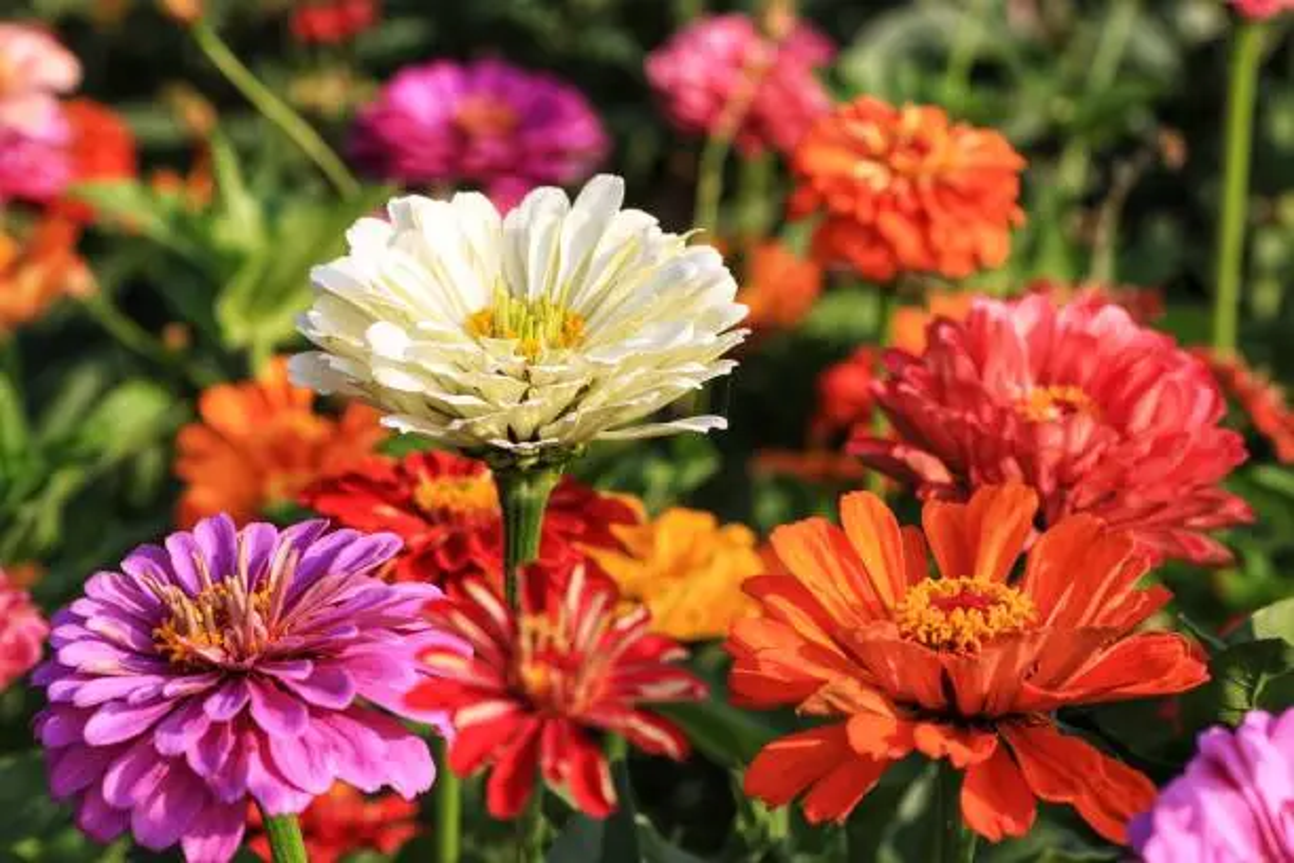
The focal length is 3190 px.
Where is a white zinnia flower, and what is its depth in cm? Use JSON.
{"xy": [521, 320], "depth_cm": 60.3}
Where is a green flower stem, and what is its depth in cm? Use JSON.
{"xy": [1235, 182], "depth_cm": 91.1}
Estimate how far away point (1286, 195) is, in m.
1.219
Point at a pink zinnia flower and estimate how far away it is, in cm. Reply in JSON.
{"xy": [1066, 421], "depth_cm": 63.5}
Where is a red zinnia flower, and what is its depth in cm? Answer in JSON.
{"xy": [952, 658], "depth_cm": 54.4}
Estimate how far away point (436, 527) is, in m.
0.644
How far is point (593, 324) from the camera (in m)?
0.605
